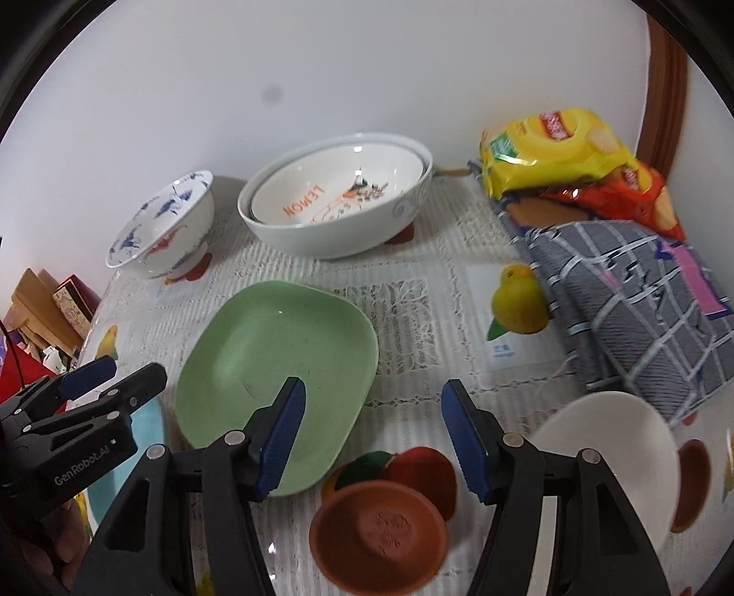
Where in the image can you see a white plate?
(610, 440)

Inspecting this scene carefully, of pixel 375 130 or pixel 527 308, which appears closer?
pixel 527 308

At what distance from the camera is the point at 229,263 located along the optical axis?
0.945ft

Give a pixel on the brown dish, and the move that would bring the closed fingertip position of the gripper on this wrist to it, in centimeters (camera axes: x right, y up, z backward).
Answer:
(379,532), offset (0.3, -9.1, 0.2)

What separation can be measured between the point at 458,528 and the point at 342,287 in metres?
0.20

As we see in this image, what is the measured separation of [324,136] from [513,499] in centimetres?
38.3

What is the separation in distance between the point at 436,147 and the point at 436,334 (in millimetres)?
267

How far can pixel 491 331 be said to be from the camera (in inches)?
7.74

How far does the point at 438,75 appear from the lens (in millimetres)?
244

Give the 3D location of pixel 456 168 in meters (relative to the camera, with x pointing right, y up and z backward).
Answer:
(0.115, 0.198, -0.340)

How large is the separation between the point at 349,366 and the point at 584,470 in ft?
0.53

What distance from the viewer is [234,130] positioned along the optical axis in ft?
0.92

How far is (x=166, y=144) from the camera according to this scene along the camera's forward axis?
0.27 m

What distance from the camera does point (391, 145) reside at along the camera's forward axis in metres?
0.28

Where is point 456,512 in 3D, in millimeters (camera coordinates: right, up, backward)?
(49, -117, -130)

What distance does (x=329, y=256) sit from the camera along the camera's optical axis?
23.6cm

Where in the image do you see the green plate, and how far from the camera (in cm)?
[275,367], 20.3 cm

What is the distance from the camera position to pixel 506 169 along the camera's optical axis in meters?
0.24

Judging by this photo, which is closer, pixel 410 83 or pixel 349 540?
pixel 349 540

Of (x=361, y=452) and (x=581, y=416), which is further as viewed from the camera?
(x=361, y=452)
